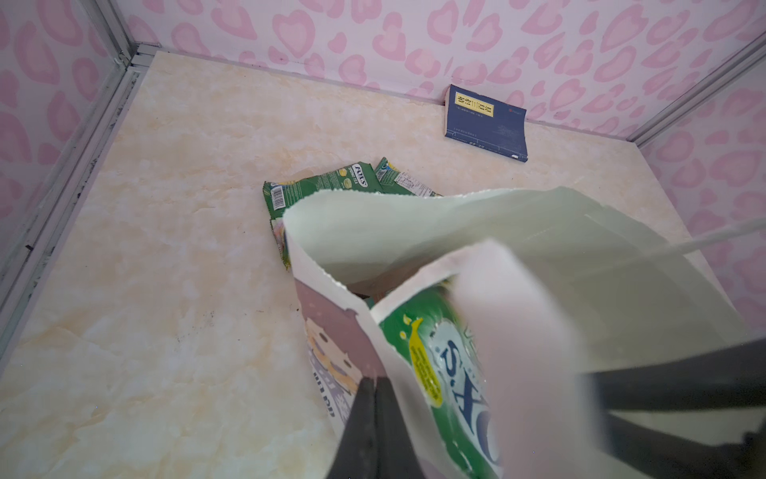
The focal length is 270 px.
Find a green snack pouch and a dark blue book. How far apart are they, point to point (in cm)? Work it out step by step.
Green snack pouch: pixel (355, 177), depth ≈ 39.8 cm
Dark blue book: pixel (482, 122), depth ≈ 57.1 cm
Difference in the image plane ≈ 29.9 cm
Depth difference = 57.1 - 39.8 = 17.3 cm
Total distance = √(difference in the image plane² + depth difference²) = √(29.9² + 17.3²) = 34.5 cm
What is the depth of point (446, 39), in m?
0.510
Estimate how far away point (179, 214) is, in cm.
35.4
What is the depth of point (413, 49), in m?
0.521
